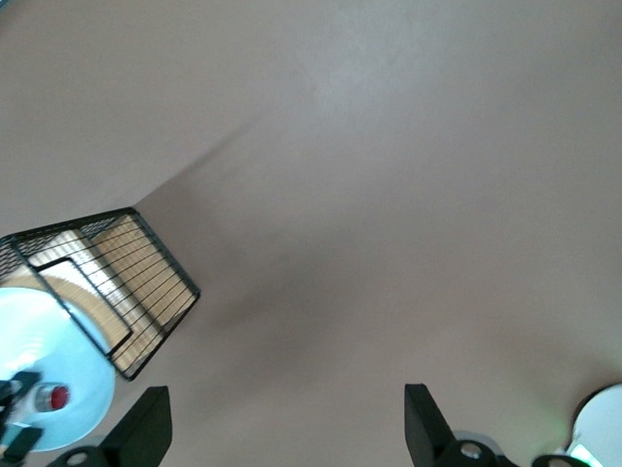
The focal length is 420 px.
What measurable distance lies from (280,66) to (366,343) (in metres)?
0.40

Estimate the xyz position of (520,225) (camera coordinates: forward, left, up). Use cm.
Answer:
(58.0, -29.5, 1.1)

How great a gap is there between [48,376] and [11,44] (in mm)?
418

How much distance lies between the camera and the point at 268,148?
0.56m

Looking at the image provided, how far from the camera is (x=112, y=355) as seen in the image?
364 mm

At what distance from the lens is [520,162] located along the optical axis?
1.850 ft

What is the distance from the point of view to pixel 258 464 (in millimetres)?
646

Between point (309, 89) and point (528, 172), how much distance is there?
319 mm

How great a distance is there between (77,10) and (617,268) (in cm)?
81.4

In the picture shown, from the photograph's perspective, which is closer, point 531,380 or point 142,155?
point 142,155

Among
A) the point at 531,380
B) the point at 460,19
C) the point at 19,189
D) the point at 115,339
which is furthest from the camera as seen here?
the point at 531,380

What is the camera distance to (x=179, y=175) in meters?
0.56

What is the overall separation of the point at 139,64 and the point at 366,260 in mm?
397

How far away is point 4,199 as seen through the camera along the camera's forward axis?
0.57 m

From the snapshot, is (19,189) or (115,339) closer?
(115,339)

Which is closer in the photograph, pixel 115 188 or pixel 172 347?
pixel 115 188

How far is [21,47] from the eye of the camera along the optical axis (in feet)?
1.76

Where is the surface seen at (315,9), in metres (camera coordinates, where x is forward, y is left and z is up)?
(0.528, -0.006, 0.284)

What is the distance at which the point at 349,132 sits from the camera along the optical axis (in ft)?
1.82

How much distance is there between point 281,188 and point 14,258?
12.29 inches

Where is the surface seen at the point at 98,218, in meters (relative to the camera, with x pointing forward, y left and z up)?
(0.470, 0.241, 0.017)

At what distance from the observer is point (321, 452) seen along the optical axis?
64.3cm

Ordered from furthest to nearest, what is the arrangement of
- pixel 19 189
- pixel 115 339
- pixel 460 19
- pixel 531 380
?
pixel 531 380
pixel 19 189
pixel 460 19
pixel 115 339
